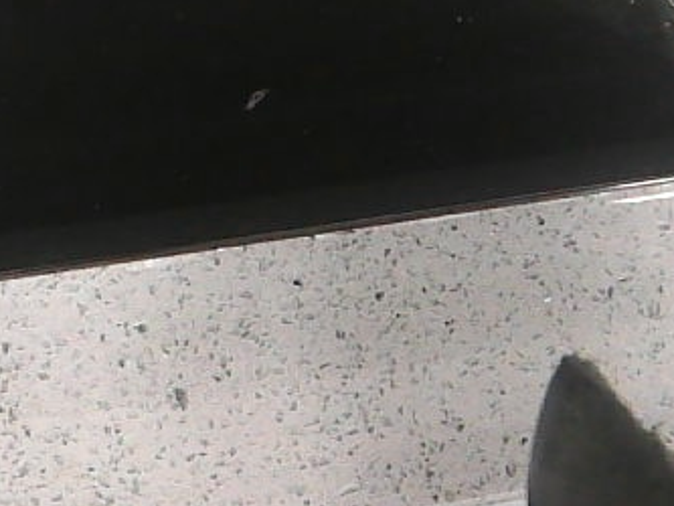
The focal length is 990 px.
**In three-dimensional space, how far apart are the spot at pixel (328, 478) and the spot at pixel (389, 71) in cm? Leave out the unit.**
13.0

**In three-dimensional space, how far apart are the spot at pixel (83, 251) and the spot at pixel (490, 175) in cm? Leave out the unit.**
12.6

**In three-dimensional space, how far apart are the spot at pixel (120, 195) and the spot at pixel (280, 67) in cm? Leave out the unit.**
6.7

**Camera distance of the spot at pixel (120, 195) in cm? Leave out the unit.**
29.3

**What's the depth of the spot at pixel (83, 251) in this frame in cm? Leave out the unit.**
28.6

